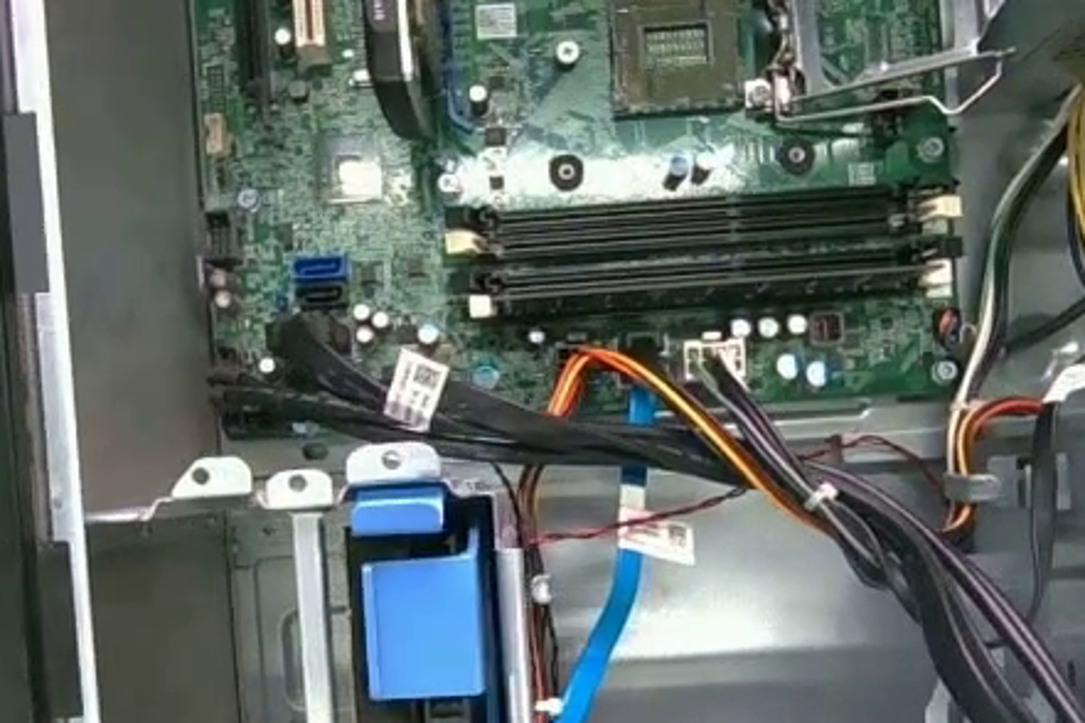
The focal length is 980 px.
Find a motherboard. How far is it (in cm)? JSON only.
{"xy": [500, 138], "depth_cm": 32.0}
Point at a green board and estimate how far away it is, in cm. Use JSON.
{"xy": [308, 175], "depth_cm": 32.2}
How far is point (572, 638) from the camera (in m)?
0.34
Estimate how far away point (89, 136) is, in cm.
22.9
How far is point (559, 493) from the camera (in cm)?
33.6
